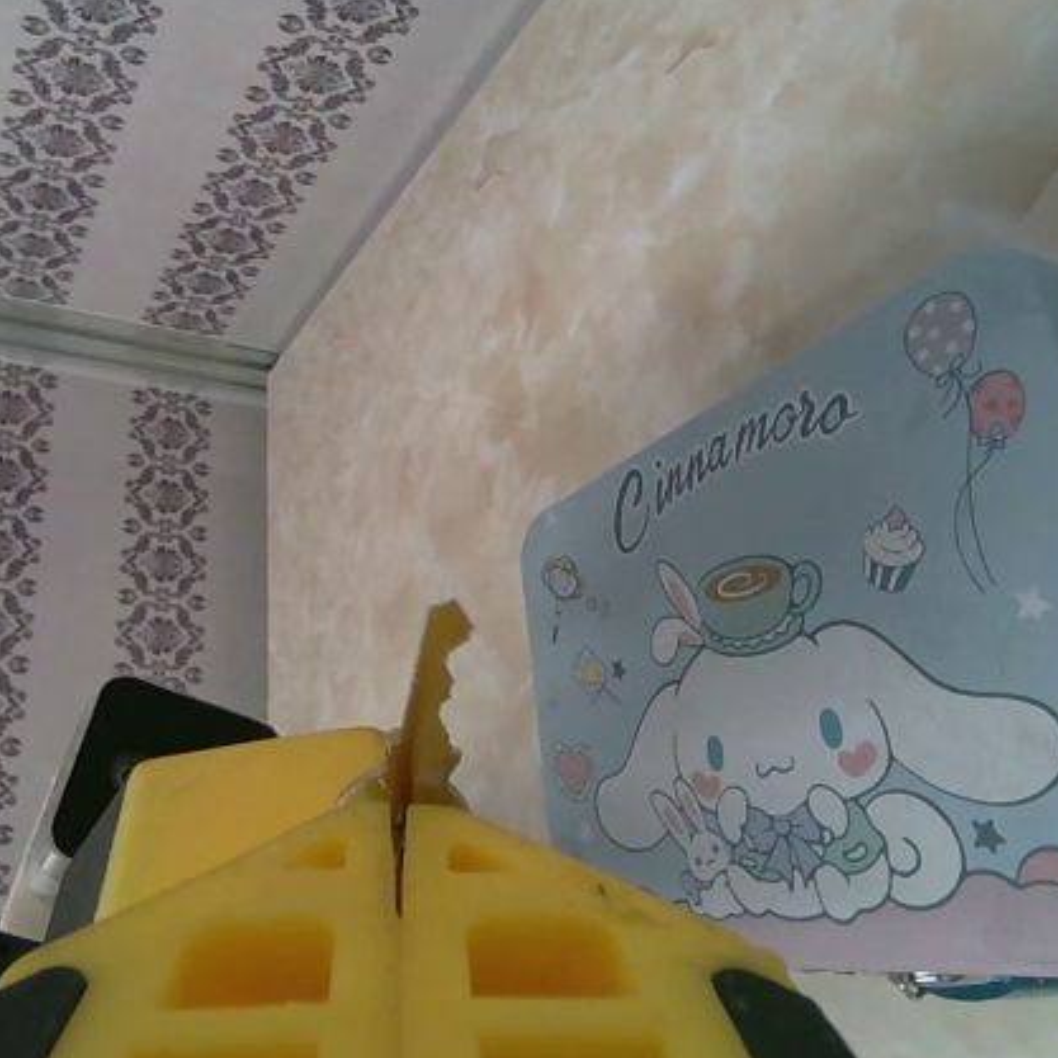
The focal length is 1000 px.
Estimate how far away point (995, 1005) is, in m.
0.24
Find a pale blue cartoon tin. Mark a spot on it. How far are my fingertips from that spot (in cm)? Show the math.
Where the fingertips would meet: pixel (405, 859), depth ≈ 9.3 cm
Pale blue cartoon tin: pixel (874, 630), depth ≈ 20.0 cm
Forward = object depth − fingertip depth = 20.0 − 9.3 = 10.7 cm
Right of the fingertips ≈ 9.5 cm
Down from the fingertips ≈ -0.6 cm
Distance = √(forward² + right² + down²) = √(10.7² + 9.5² + (-0.6)²) = 14.3 cm
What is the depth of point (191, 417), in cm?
87.8
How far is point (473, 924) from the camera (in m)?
0.07
